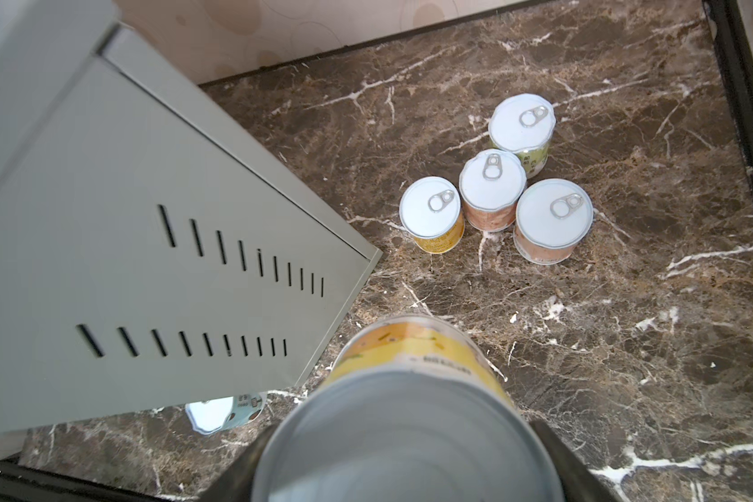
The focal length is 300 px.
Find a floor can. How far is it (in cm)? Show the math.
Position in the image: (431, 218)
Opposite edges: (407, 231), (459, 198)
Span in the image = sqrt((459 - 407)**2 + (231 - 198)**2) = 62 px
Physical span ~ 7.1 cm
Distance = focal length * physical span / span in the image = 300 * 7.1 / 62 = 34.4 cm
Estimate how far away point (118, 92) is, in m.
0.140
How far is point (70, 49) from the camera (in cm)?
12.3
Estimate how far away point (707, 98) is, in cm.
36.6
